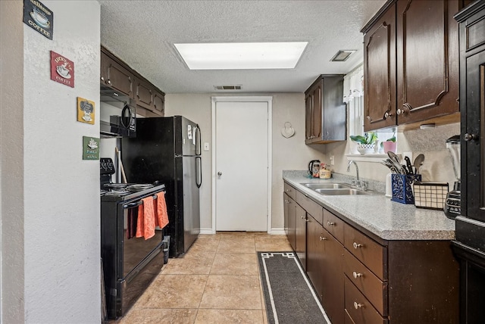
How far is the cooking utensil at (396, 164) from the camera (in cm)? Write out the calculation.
Endpoints: (394, 154), (404, 174)
Physical span ~ 15.5 cm
Span in pixels = sqrt((404 - 394)**2 + (174 - 154)**2) = 22 px
Focal length ~ 250 px
Depth = focal length * physical span / span in pixels = 250 * 15.5 / 22 = 176.1 cm
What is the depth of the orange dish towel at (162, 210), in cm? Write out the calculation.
Endpoints: (158, 192), (163, 228)
Physical span ~ 35.2 cm
Span in pixels = sqrt((163 - 158)**2 + (228 - 192)**2) = 36 px
Depth = focal length * physical span / span in pixels = 250 * 35.2 / 36 = 244.4 cm
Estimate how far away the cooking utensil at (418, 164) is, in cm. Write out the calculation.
Endpoints: (423, 154), (414, 174)
Physical span ~ 15.1 cm
Span in pixels = sqrt((423 - 414)**2 + (174 - 154)**2) = 22 px
Depth = focal length * physical span / span in pixels = 250 * 15.1 / 22 = 171.6 cm
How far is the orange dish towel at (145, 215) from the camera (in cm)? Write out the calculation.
Endpoints: (149, 196), (145, 239)
Physical span ~ 36.7 cm
Span in pixels = sqrt((149 - 145)**2 + (239 - 196)**2) = 43 px
Depth = focal length * physical span / span in pixels = 250 * 36.7 / 43 = 213.4 cm
